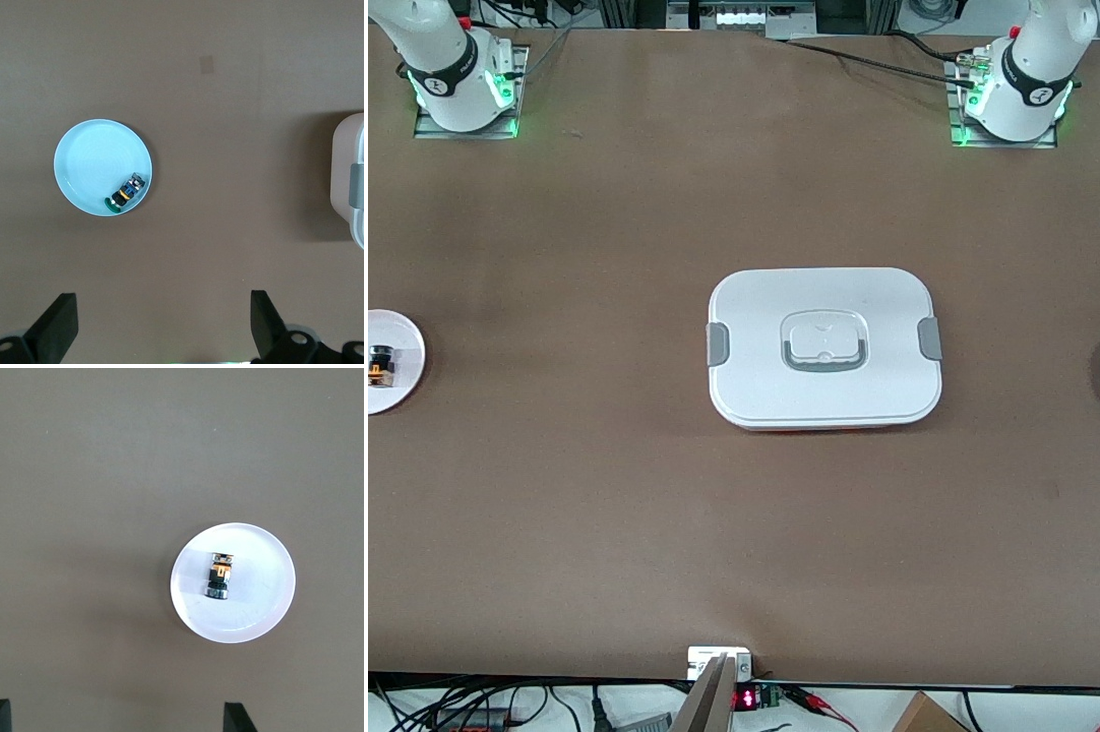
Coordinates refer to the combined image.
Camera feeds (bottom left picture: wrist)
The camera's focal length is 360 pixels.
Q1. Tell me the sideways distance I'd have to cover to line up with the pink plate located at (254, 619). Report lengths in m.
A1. right by 0.187 metres

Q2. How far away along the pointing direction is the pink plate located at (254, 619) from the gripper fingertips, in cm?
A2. around 39.7 centimetres

